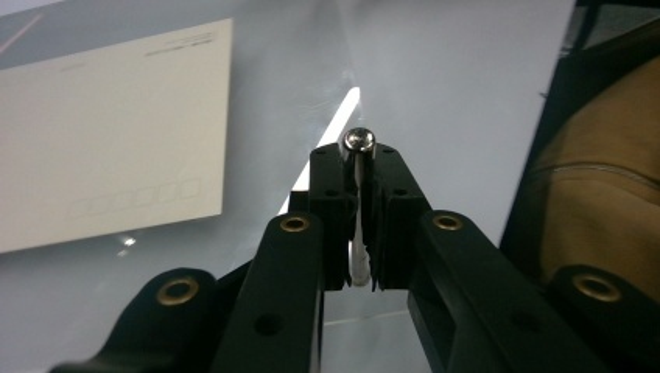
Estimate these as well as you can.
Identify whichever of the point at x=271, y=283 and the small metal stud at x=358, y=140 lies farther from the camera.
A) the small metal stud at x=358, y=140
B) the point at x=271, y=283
A
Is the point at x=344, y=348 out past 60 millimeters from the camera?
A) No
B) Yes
B
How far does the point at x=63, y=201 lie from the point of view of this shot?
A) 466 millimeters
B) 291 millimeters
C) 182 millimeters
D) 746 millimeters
C
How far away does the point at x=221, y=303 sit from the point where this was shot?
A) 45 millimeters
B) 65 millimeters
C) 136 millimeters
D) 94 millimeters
B
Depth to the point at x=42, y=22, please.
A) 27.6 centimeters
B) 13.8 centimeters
A
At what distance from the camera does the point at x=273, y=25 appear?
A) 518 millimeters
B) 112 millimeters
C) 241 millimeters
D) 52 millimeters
C
